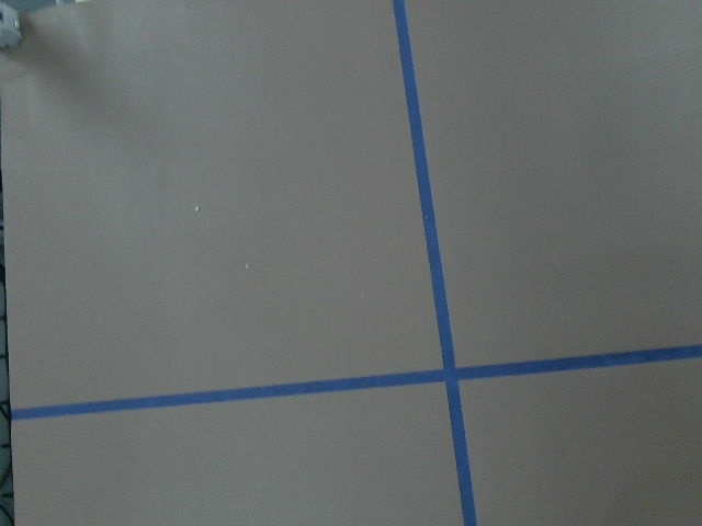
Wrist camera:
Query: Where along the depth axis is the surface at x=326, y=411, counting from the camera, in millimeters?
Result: Estimated at 424 millimeters.
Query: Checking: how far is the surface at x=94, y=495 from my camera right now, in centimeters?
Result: 45.0 centimeters, roughly.
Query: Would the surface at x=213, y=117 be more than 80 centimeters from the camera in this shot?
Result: Nope
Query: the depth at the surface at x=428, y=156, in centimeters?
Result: 42.9 centimeters.
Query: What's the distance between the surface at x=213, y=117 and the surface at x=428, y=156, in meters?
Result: Estimated: 0.199 meters.
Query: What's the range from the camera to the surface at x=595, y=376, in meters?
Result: The camera is 0.393 meters from the surface at x=595, y=376.
